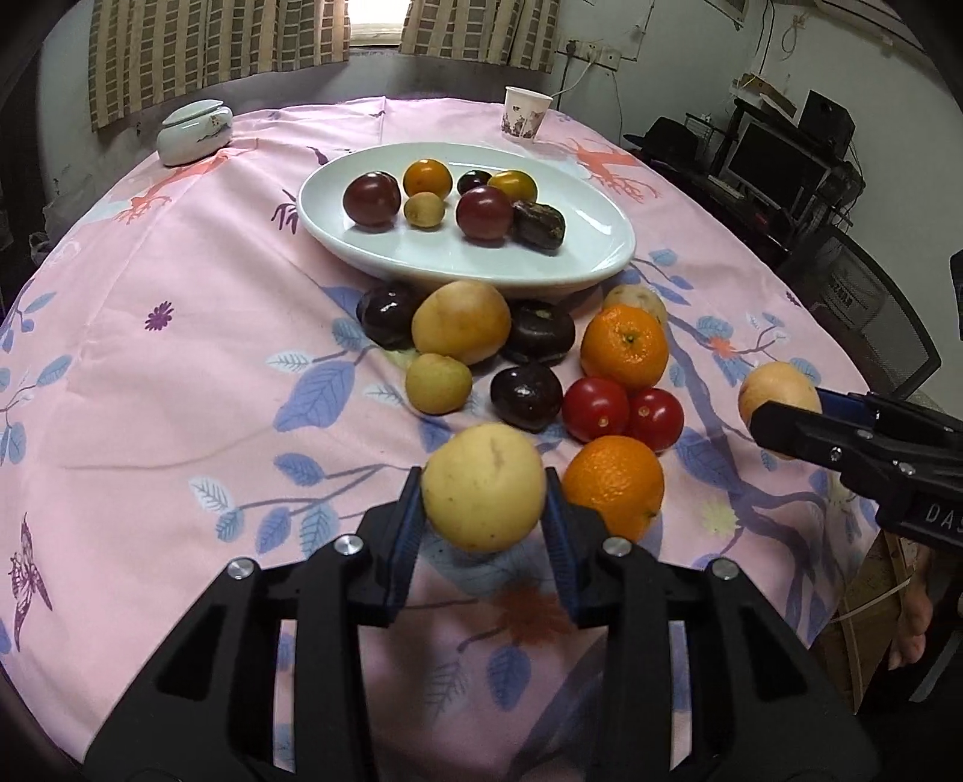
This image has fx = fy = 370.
For a time-of-flight sensor at the lens, would the pale yellow round fruit located at column 483, row 484 or the paper cup return its echo earlier? Answer the paper cup or the pale yellow round fruit located at column 483, row 484.
The pale yellow round fruit

Is the statement that the tan round fruit located at column 436, row 381 outsizes the paper cup in real life untrue?
Yes

Counting pixel rows from the top of the image, which of the pale yellow round fruit located at column 483, row 484 or the paper cup has the higher row index?
The pale yellow round fruit

